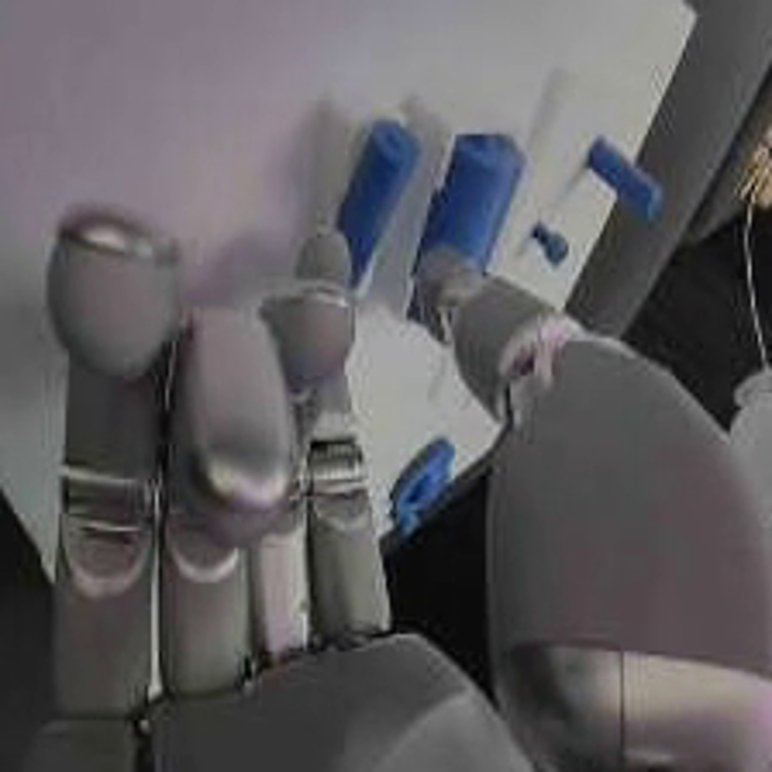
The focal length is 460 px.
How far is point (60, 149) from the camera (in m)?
0.081
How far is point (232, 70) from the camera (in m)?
0.099
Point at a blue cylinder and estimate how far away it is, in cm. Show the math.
Position in the image: (484, 170)
Endpoints: (437, 187), (505, 212)
Apparent size = √((505 - 437)² + (212 - 187)²) = 72 px
Physical size ≈ 2.3 cm
Distance from the camera = focal length · physical size / apparent size = 460 · 2.3 / 72 = 14.7 cm
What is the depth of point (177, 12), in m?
0.082
